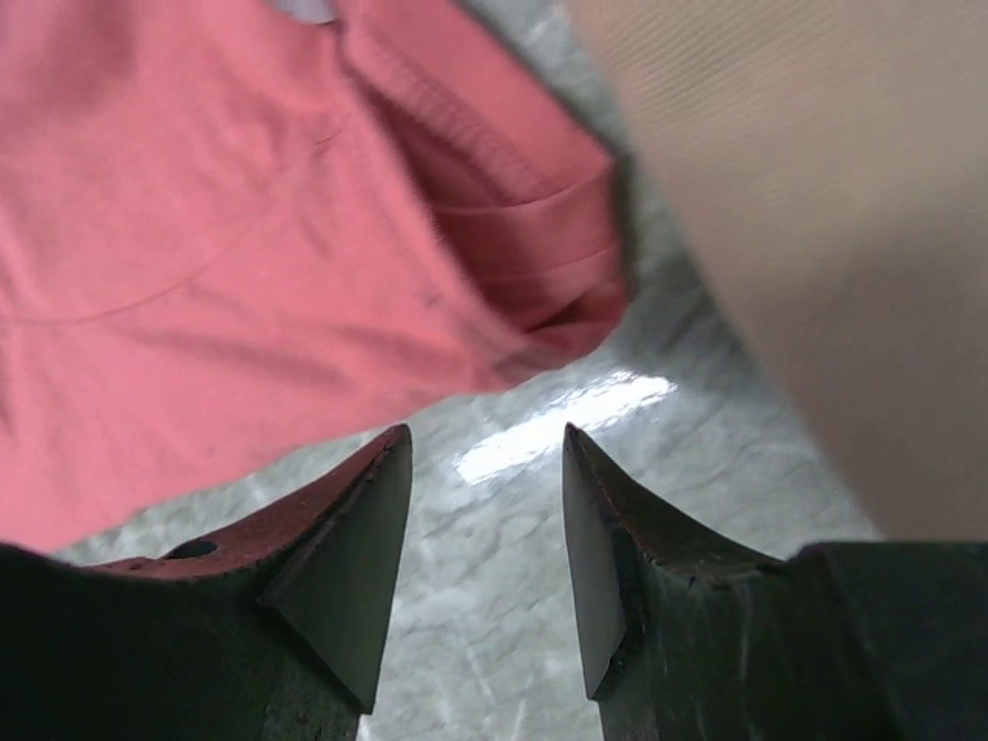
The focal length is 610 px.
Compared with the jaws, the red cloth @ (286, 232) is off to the left.
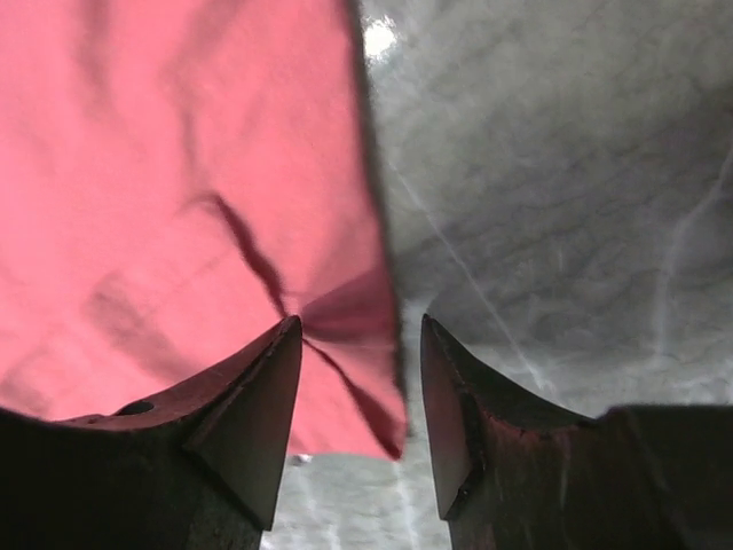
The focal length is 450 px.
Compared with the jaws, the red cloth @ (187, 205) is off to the left.
